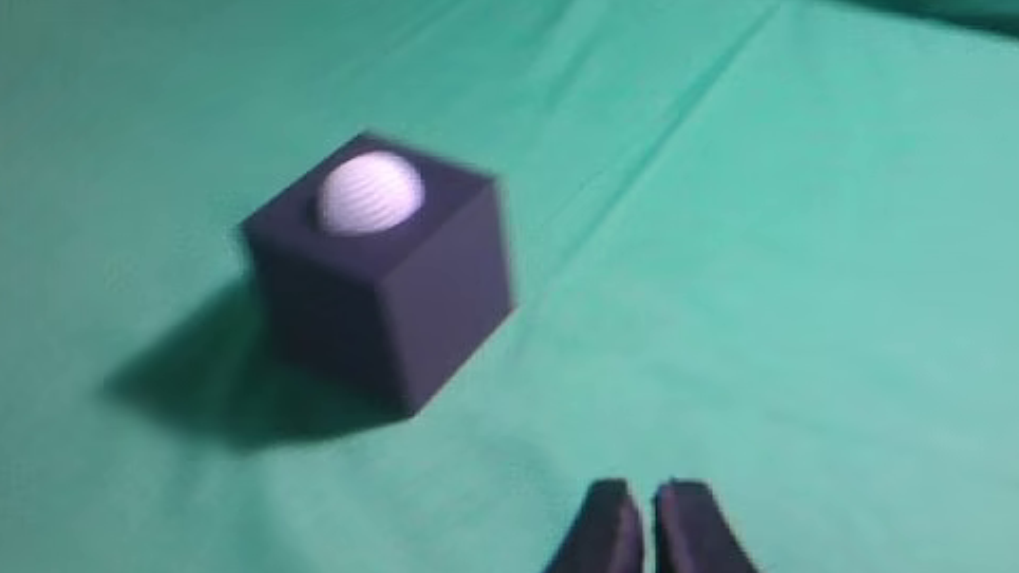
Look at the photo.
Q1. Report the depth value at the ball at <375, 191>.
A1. 17.4 inches

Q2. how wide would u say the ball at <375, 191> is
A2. 1.7 inches

